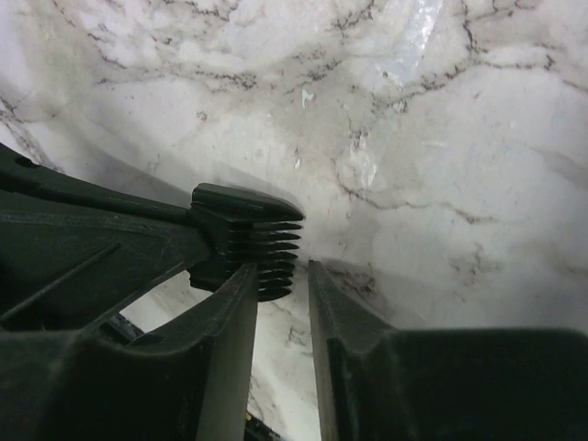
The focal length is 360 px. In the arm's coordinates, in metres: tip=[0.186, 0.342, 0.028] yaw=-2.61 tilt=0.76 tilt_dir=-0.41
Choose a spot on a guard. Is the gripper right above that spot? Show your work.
Guard: pixel (246, 241)
Going straight down, the gripper lands at: (294, 261)
Offset right in the picture ≈ -0.016 m
Offset up in the picture ≈ 0.010 m
Picture right, in the arm's axes = (cos(yaw), sin(yaw)) = (cos(-2.61), sin(-2.61)) = (-0.862, -0.507)
Picture up, in the arm's axes = (-sin(yaw), cos(yaw)) = (0.507, -0.862)
Move = offset right * picture right + offset up * picture up = -0.016 * (-0.862, -0.507) + 0.010 * (0.507, -0.862) = (0.019, -0.001) m
Target = tip + move = (0.186, 0.342) + (0.019, -0.001) = (0.205, 0.341) m
Length of the move = sqrt(0.019^2 + (-0.001)^2) = 0.019 m
Lined up (within 0.02 m)? 0.019 < 0.02, so yes
